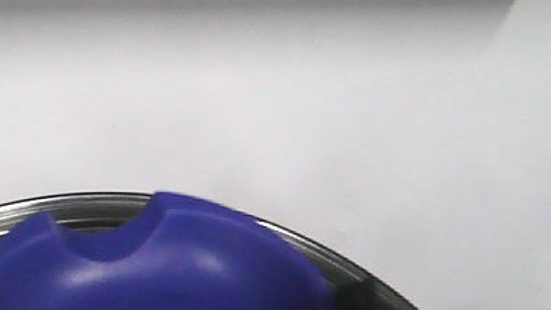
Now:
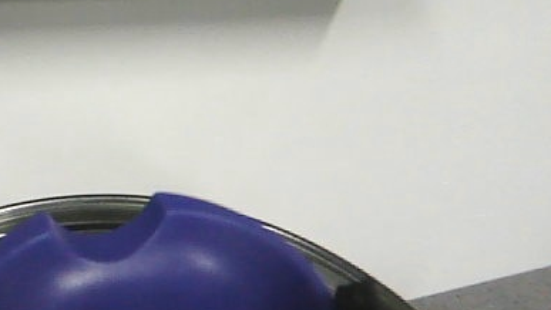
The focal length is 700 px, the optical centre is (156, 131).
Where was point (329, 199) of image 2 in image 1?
[485, 201]
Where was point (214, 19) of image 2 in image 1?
[382, 5]
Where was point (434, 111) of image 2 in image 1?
out of view
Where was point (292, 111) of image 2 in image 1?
[455, 105]
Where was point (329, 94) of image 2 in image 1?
[496, 89]
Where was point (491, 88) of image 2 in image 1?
out of view
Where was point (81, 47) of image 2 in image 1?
[245, 29]
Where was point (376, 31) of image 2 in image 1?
out of view
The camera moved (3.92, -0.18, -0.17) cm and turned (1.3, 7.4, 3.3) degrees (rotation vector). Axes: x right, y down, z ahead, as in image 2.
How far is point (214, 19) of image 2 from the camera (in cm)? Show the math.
Same point in image 1: (382, 5)
Lens distortion: small
Without the rotation = (382, 5) rotated by (-1.3, -7.4, -3.3) degrees = (278, 15)
Parallax in x = 278 - 214 = 64 px
Pixels from centre = 278 - 156 = 122 px
Depth = (focal length * move right - pixels from centre * move ahead) / parallax = (700 * 3.92 - 122 * (-0.17)) / 64 = (2744 - (-20.74)) / 64 = 2764.74 / 64 = 43.2 cm
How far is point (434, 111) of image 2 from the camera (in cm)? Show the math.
Same point in image 1: out of view, so can't triangulate
Depth: about 54.1 cm
